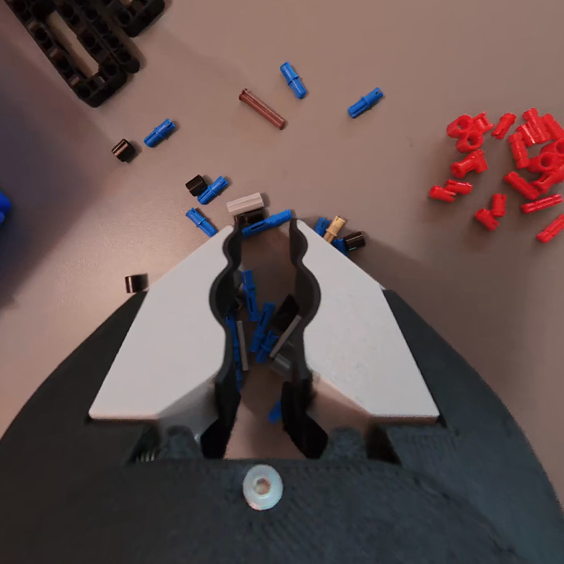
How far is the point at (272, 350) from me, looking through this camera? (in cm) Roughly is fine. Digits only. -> 16
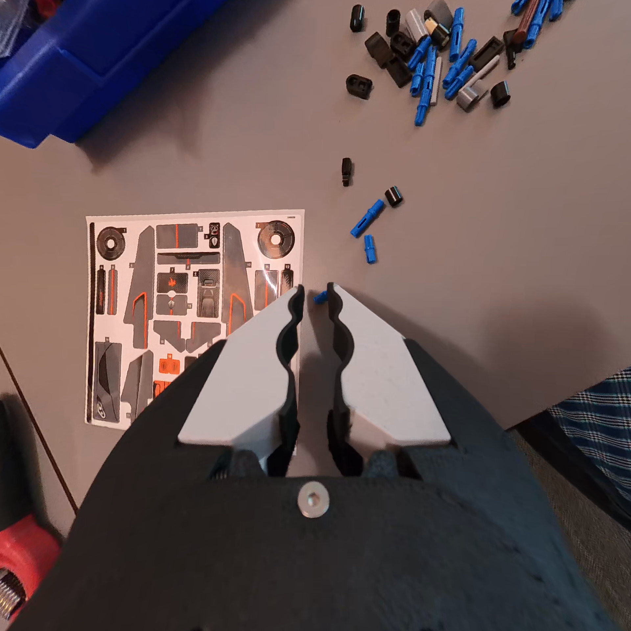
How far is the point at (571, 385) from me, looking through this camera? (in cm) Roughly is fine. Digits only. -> 13
